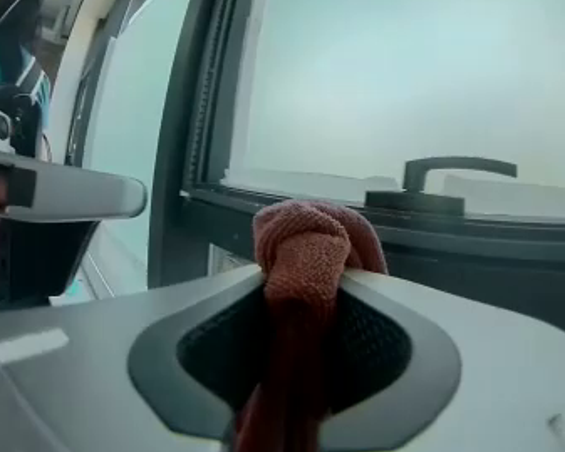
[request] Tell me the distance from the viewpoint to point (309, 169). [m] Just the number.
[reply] 0.406
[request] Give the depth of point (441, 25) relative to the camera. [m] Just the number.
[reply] 0.242
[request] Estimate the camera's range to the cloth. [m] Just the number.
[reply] 0.094
